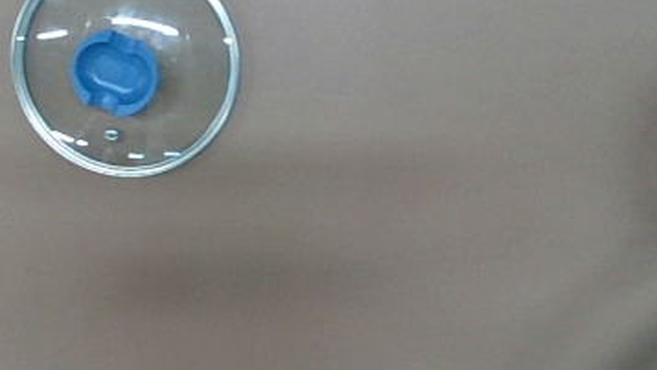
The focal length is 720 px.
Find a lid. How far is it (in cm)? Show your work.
Position in the image: (127, 63)
Edge pixels: (11, 62), (238, 62)
Apparent size = 238 - 11 = 227 px
Physical size: about 17.2 cm
Depth = focal length * physical size / apparent size = 720 * 17.2 / 227 = 54.6 cm
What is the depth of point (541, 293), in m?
0.58
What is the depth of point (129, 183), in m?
0.57
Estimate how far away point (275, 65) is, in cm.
53.9
